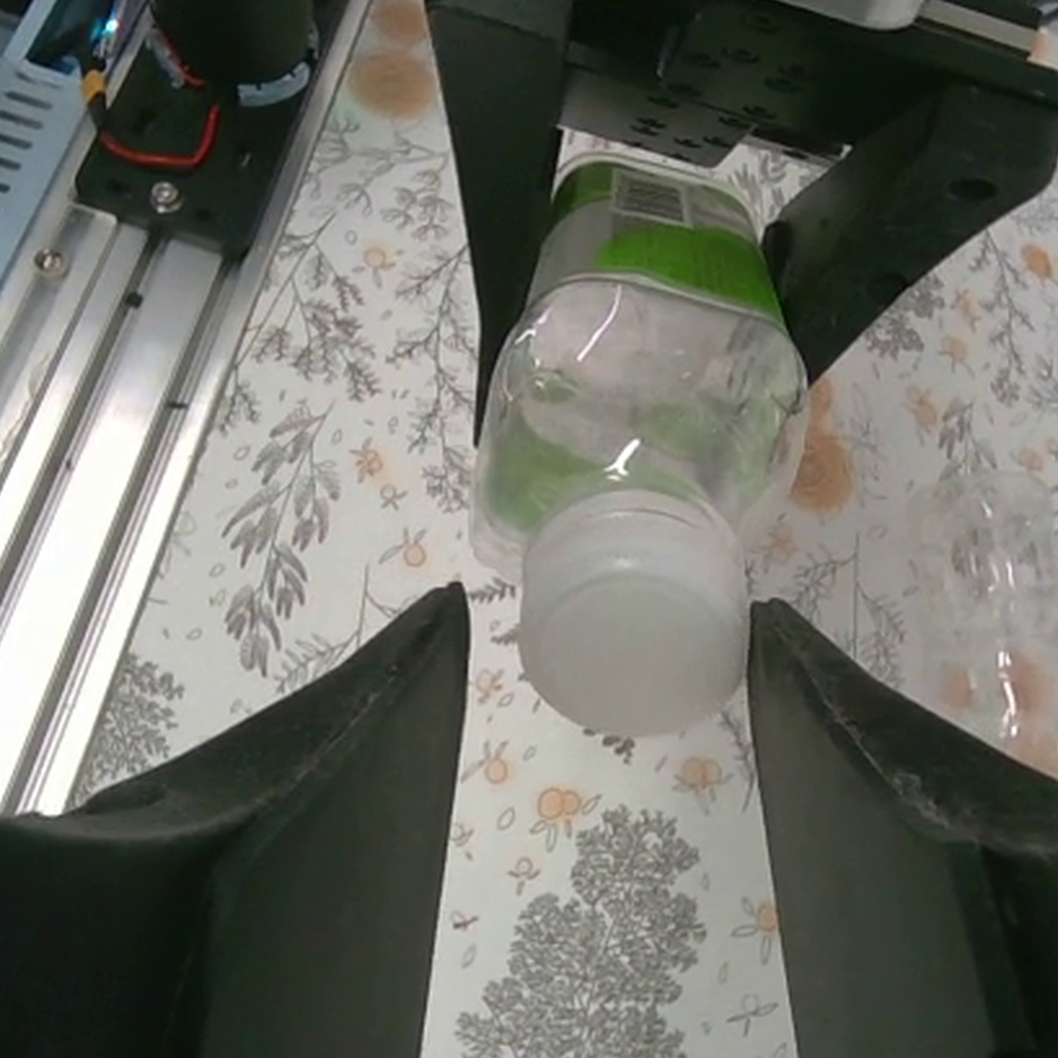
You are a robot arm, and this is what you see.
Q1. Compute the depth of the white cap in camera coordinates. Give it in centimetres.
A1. In camera coordinates, the white cap has a depth of 14 centimetres.

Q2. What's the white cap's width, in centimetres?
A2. Width-wise, the white cap comes in at 3 centimetres.

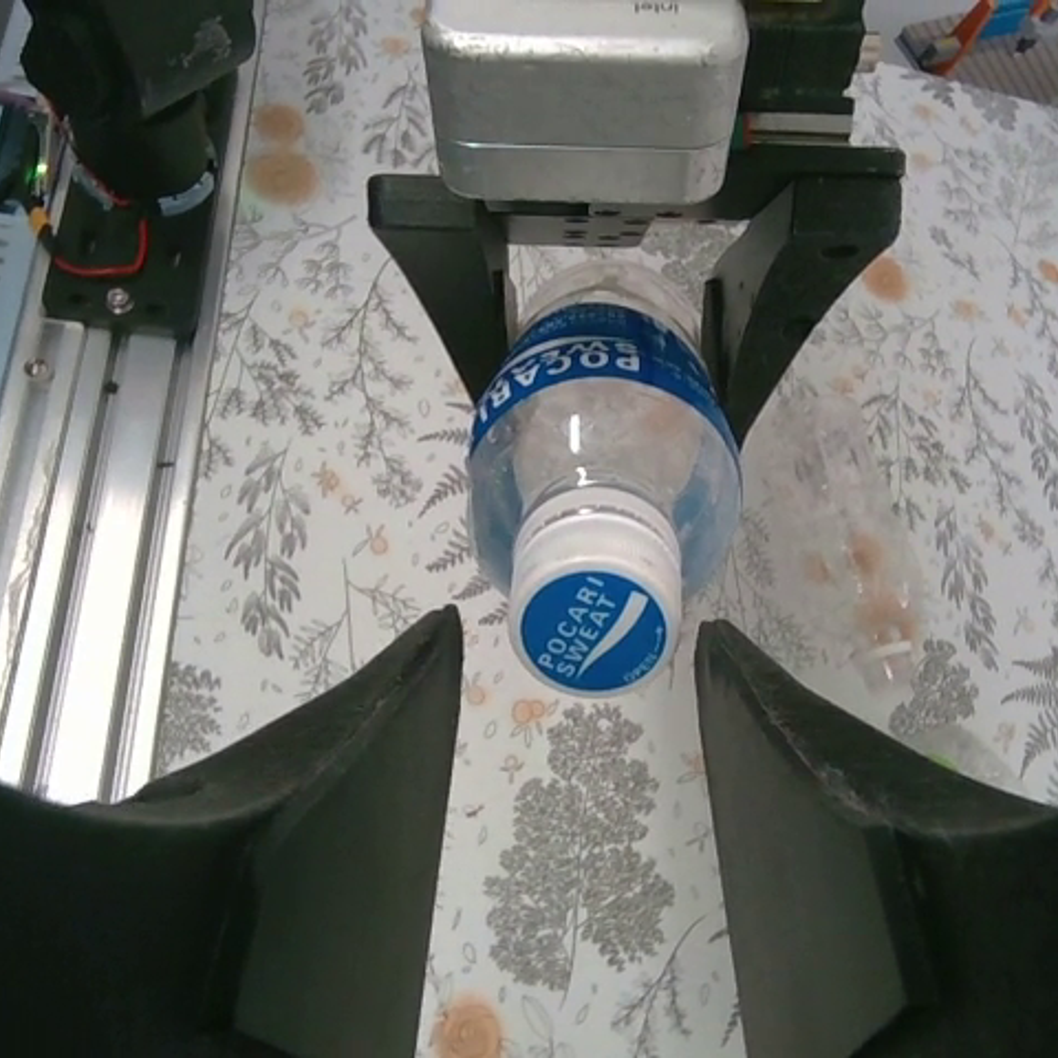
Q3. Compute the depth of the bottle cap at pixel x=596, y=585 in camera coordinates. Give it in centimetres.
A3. In camera coordinates, the bottle cap at pixel x=596, y=585 has a depth of 14 centimetres.

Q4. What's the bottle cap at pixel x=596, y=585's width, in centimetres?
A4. Width-wise, the bottle cap at pixel x=596, y=585 comes in at 3 centimetres.

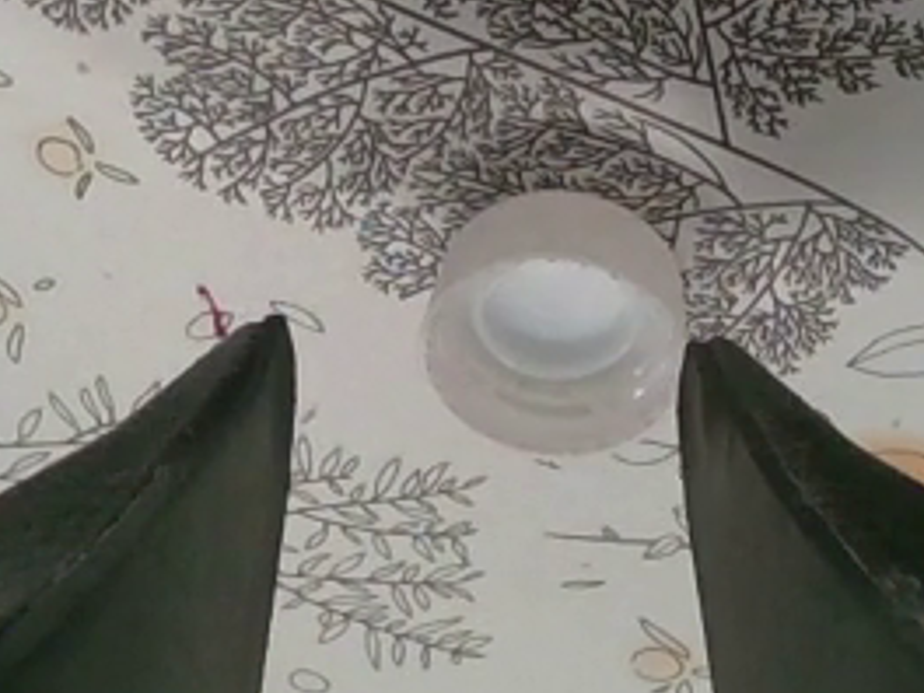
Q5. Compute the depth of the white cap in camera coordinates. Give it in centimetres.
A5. In camera coordinates, the white cap has a depth of 16 centimetres.

